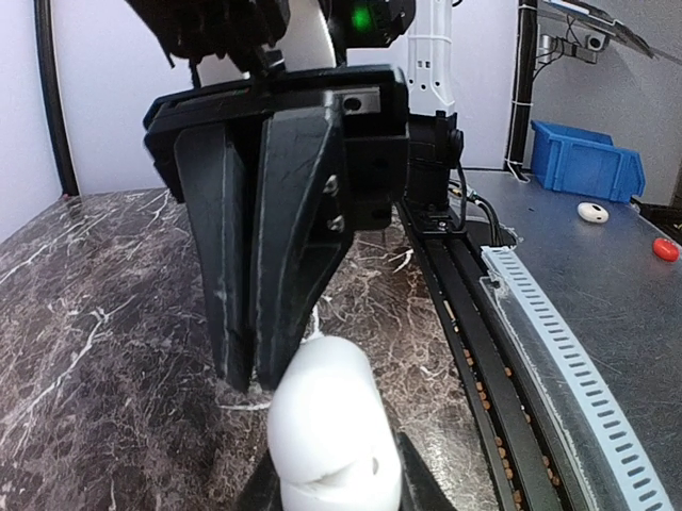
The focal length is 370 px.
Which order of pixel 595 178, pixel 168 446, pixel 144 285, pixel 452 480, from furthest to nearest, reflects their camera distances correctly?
pixel 595 178 > pixel 144 285 > pixel 452 480 > pixel 168 446

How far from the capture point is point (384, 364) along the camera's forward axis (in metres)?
0.277

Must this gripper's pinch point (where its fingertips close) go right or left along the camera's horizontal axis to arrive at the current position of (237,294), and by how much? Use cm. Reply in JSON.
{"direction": "left", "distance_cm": 2.8}

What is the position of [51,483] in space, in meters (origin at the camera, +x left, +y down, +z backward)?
(0.191, 0.154, -0.163)

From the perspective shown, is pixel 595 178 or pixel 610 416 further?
pixel 595 178

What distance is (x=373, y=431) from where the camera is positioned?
0.210 feet

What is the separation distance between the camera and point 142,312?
1.084 ft

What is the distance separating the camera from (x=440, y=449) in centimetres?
20.7

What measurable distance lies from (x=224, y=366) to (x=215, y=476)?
152 millimetres

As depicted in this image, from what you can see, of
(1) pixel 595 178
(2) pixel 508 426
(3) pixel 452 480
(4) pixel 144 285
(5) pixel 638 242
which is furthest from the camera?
(1) pixel 595 178

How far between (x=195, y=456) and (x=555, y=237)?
0.500 metres

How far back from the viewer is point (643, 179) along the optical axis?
0.538m

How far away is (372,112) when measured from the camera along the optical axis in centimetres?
12.1

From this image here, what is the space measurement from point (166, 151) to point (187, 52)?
0.147 feet

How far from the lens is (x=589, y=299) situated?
0.327 meters

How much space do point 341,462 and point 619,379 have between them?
1.010 feet

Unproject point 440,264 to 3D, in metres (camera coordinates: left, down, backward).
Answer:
(-0.122, 0.008, -0.401)

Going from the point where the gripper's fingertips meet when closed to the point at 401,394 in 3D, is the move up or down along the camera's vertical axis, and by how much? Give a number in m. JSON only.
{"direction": "down", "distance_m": 0.046}

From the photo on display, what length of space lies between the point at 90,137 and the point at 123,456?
0.749m

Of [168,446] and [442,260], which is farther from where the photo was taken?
[442,260]

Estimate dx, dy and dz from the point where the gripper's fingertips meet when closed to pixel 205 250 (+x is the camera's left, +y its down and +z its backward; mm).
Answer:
(38, -56, -6)

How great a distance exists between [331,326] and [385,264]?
0.117 meters

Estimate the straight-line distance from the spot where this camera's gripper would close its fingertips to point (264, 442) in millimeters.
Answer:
149

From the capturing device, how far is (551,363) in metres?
0.259

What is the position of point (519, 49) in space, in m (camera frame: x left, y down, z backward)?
(-0.370, -0.410, -0.577)

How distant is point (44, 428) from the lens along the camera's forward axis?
0.656 ft

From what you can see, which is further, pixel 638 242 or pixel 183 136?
pixel 638 242
